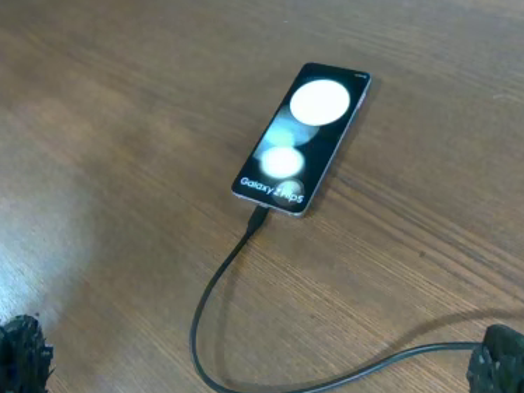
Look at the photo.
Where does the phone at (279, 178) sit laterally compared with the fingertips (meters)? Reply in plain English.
The lateral offset of the phone from the gripper fingertips is 0.010 m right.
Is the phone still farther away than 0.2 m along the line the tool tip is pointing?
yes
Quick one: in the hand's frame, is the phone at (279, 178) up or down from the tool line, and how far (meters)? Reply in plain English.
The up/down offset of the phone at (279, 178) from the tool axis, in gripper coordinates, is 0.093 m down.
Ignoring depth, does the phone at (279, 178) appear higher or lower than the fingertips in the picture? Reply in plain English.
The phone at (279, 178) is higher in the picture.
